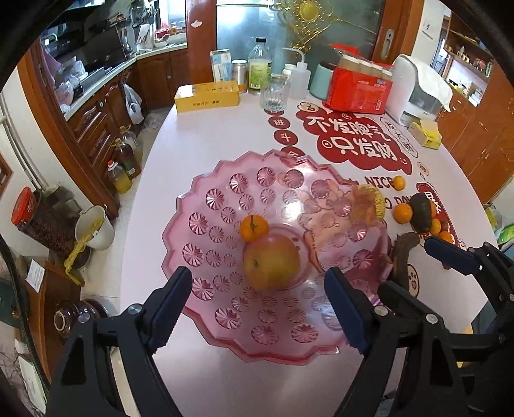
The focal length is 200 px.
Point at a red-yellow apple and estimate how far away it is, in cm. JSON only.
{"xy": [270, 258], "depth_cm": 21.1}
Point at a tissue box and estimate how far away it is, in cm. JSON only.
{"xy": [224, 93], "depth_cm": 45.9}
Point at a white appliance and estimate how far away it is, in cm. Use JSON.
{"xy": [407, 106], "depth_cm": 47.5}
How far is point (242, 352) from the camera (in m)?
0.148
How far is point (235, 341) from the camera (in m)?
0.160
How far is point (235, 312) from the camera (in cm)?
19.8
